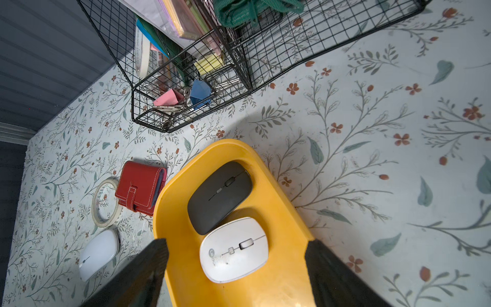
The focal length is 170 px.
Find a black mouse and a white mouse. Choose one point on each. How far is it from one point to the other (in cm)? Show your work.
Black mouse: pixel (225, 188), depth ≈ 23.2 cm
White mouse: pixel (234, 252), depth ≈ 20.3 cm
Difference in the image plane ≈ 6.6 cm
Depth difference = 23.2 - 20.3 = 2.9 cm
Straight-line distance = sqrt(difference in the image plane^2 + depth difference^2) = sqrt(6.6^2 + 2.9^2) = 7.2 cm
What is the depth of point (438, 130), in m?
0.17
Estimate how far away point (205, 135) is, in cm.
29.6
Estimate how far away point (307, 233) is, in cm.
14.8
